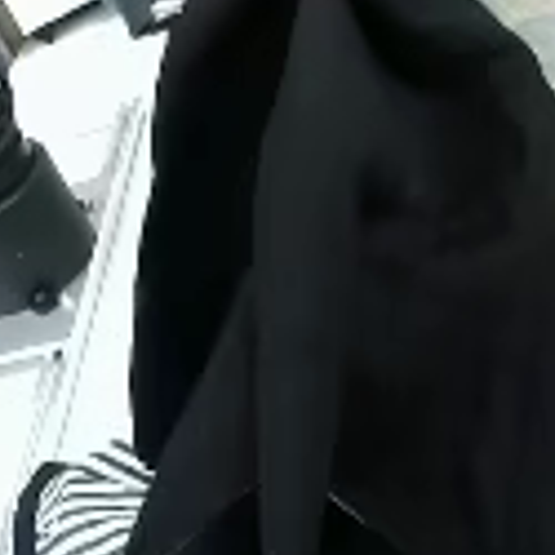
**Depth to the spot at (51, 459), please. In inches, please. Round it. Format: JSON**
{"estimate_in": 22}

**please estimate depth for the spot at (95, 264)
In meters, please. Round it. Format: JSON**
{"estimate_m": 0.69}

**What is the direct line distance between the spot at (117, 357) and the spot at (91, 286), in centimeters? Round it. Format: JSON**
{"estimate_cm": 7}

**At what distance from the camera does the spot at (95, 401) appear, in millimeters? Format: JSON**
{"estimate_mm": 599}

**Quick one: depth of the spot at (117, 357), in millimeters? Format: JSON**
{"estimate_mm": 624}

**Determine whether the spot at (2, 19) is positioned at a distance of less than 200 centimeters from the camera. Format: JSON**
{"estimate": true}

